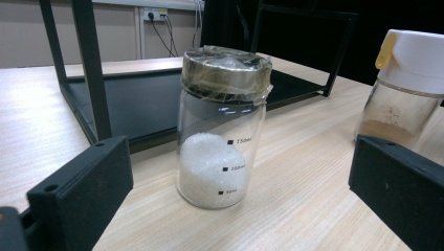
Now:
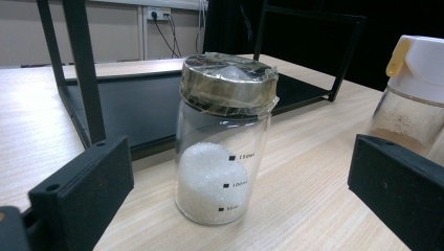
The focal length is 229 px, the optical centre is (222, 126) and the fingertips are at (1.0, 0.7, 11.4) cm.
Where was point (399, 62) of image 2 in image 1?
[387, 54]
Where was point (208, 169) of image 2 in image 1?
[208, 156]
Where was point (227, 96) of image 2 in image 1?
[225, 83]
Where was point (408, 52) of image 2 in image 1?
[395, 45]
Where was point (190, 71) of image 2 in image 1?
[190, 62]
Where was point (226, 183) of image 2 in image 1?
[225, 167]
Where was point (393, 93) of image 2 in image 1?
[382, 85]
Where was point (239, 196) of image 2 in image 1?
[237, 179]
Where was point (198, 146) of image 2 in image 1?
[198, 136]
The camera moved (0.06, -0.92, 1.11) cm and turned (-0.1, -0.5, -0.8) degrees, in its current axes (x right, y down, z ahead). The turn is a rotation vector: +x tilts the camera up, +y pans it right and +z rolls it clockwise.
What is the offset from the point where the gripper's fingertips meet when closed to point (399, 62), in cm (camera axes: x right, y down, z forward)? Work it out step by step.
Match in image 1: (387, 54)
Lens distortion: small
Without the rotation = (387, 54) rotated by (0.1, 0.5, 0.8) degrees = (391, 55)
Disparity in x = 391 - 399 = -8 px, too small to triangulate
Estimated depth ~ 23.2 cm
Right of the camera ~ 18.2 cm
Down from the camera ~ -6.6 cm
Offset = (right, down, depth) - fingertips = (18.2, -6.6, 23.2) - (1.0, 0.7, 11.4) = (17.2, -7.3, 11.8) cm
Between the fingers? no
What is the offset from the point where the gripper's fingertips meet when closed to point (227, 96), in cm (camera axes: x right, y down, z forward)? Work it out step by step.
Match in image 1: (225, 83)
Lens distortion: small
Without the rotation = (225, 83) rotated by (0.1, 0.5, 0.8) degrees = (228, 83)
Disparity in y = 83 - 96 = -13 px
Pixels from centre = 83 - 126 = -43 px
Depth = (focal length * move down - pixels from centre * move ahead) / disparity = (229 * (-0.92) - (-43) * 1.11) / (-13) = (-210.68 - (-47.73)) / (-13) = -162.95 / (-13) = 12.5 cm
Right of the camera = (x - centre x) * depth / focal length = (227 - 222) * 12.5 / 229 = 0.3 cm
Down from the camera = (y - centre y) * depth / focal length = (96 - 126) * 12.5 / 229 = -1.6 cm
Offset = (right, down, depth) - fingertips = (0.3, -1.6, 12.5) - (1.0, 0.7, 11.4) = (-0.7, -2.3, 1.1) cm
Between the fingers? no
